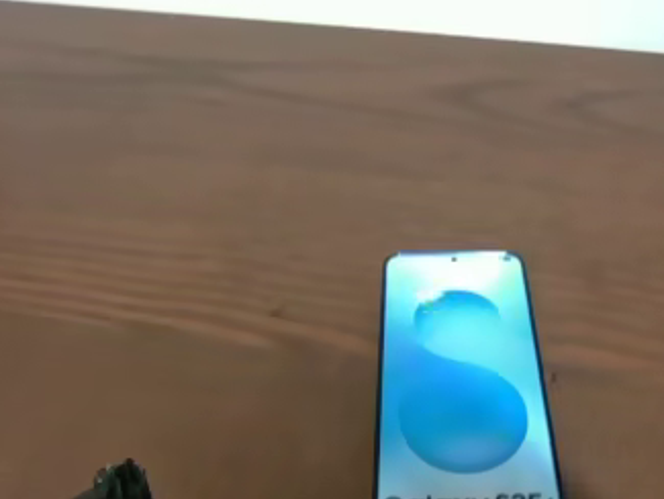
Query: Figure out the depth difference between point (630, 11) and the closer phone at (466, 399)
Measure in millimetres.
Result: 229 millimeters
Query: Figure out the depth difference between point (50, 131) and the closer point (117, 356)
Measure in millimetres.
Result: 150 millimeters
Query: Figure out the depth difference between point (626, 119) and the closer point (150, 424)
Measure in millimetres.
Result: 153 millimeters
